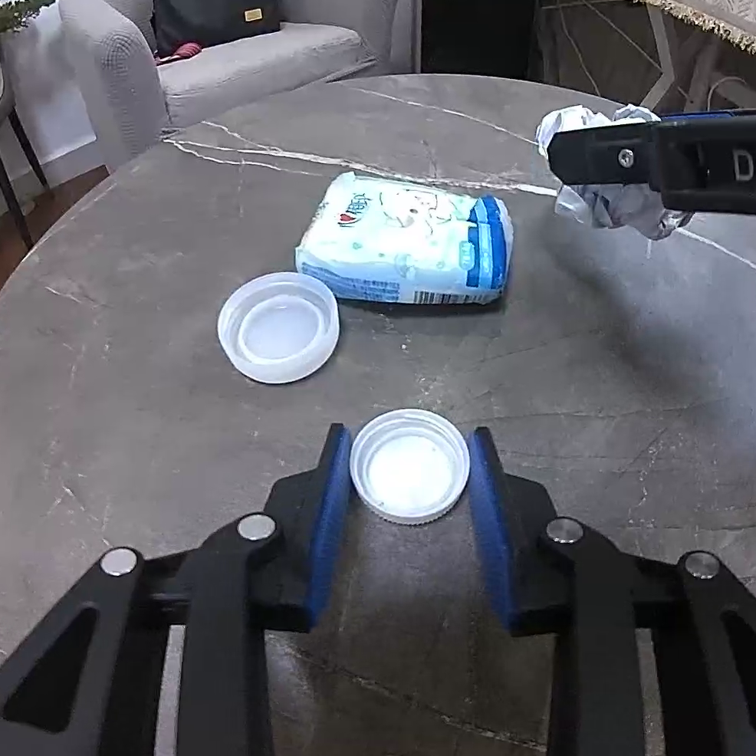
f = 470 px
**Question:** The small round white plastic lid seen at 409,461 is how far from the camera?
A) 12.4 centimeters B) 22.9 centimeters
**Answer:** A) 12.4 centimeters

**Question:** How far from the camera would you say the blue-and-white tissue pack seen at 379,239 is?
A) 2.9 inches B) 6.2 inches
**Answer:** B) 6.2 inches

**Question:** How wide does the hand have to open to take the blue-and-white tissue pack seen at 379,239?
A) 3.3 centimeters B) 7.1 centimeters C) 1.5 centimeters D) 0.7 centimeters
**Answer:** B) 7.1 centimeters

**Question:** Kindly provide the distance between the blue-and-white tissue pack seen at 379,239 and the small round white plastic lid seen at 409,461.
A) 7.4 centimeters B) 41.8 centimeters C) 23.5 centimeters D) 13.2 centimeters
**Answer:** A) 7.4 centimeters

